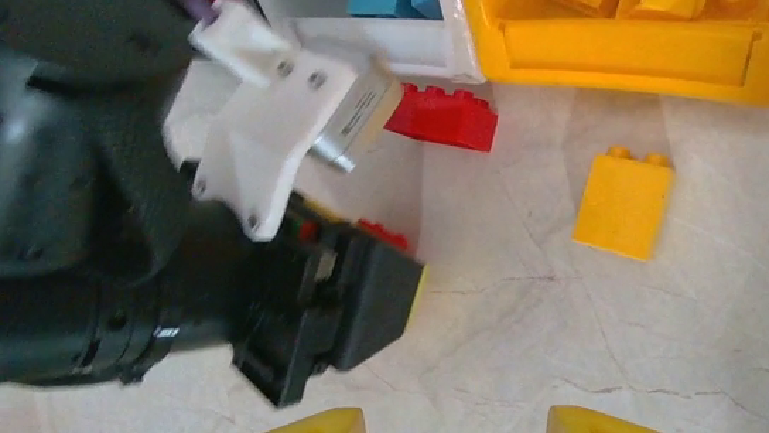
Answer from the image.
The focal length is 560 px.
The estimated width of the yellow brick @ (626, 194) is 3.2 cm.
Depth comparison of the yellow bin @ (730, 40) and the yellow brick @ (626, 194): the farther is the yellow brick.
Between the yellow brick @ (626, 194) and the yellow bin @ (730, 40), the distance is 6.7 cm.
